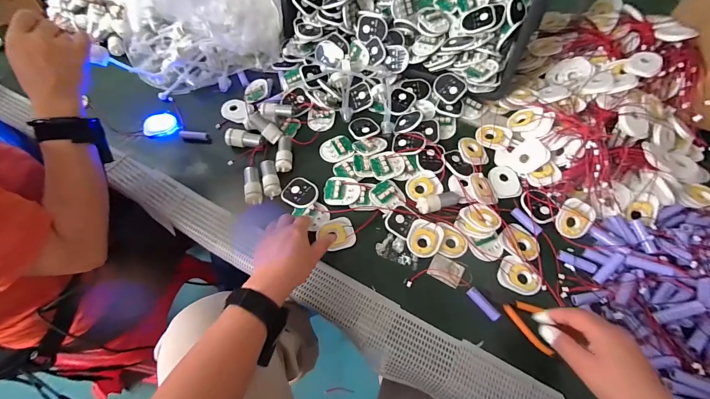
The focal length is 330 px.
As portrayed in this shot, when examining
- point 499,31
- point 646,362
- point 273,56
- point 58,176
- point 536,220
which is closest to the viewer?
point 646,362

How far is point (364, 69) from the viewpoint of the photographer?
0.65 m

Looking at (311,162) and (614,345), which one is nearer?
(614,345)

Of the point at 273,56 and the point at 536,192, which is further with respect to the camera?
the point at 273,56

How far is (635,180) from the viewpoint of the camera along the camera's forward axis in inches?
20.71

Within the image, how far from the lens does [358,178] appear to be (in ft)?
1.82

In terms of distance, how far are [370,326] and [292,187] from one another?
244 millimetres

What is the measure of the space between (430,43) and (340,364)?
964 millimetres

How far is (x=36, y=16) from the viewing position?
0.42 meters

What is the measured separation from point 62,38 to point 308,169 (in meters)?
0.37

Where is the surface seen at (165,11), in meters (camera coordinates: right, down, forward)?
(-0.407, -0.405, 0.713)

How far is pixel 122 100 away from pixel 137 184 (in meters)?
0.22

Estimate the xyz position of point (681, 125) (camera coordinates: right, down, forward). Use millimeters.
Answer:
(532, -121, 541)

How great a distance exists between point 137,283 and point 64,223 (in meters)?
0.35

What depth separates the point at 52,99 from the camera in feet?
1.41

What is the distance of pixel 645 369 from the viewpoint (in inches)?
12.40

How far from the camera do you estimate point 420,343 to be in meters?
0.45

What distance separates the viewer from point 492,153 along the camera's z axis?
1.899 feet

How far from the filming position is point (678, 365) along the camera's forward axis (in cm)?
40.1

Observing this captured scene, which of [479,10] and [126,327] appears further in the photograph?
[126,327]

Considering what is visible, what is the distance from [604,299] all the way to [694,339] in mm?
97

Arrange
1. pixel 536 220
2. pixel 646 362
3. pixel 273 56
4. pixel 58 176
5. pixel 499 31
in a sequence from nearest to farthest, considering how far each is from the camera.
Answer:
pixel 646 362 < pixel 58 176 < pixel 536 220 < pixel 499 31 < pixel 273 56

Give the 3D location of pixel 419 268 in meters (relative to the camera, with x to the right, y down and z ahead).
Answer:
(0.095, 0.102, 0.493)
